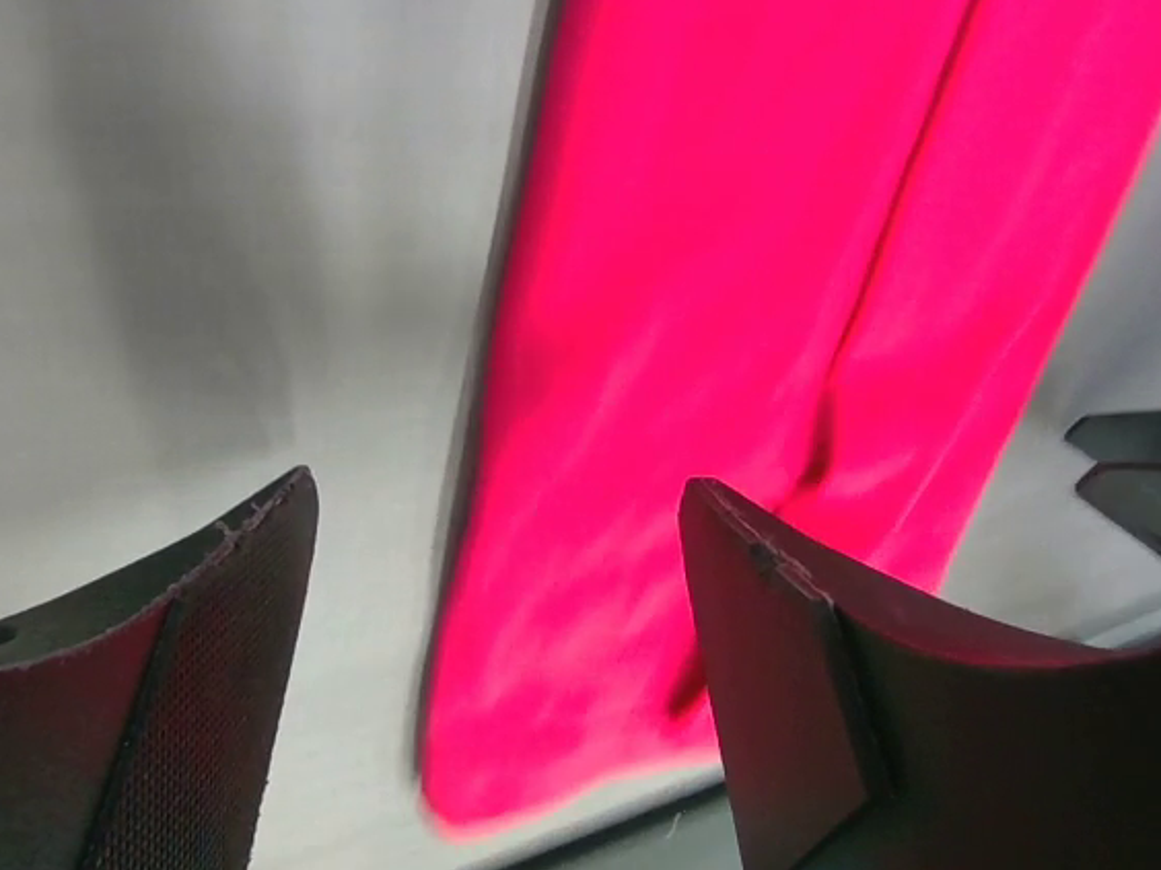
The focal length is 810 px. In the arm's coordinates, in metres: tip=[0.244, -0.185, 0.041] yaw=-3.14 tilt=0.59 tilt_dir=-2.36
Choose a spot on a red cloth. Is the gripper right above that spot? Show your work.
Red cloth: at (847, 122)
Spot straight below the gripper: (443, 415)
Offset right in the image ≈ 0.096 m
Offset up in the image ≈ 0.056 m
Image right, in the arm's axes = (cos(yaw), sin(yaw)) = (cos(-3.14), sin(-3.14)) = (-1.000, -0.002)
Image up, in the arm's axes = (-sin(yaw), cos(yaw)) = (0.002, -1.000)
Move = offset right × image right + offset up × image up = 0.096 × (-1.000, -0.002) + 0.056 × (0.002, -1.000) = (-0.096, -0.056) m
Goal = tip + move = (0.244, -0.185) + (-0.096, -0.056) = (0.148, -0.241) m
Distance to move = √((-0.096)² + (-0.056)²) = 0.111 m
Lined up (within 0.02 m)? 0.111 ≥ 0.02, so no
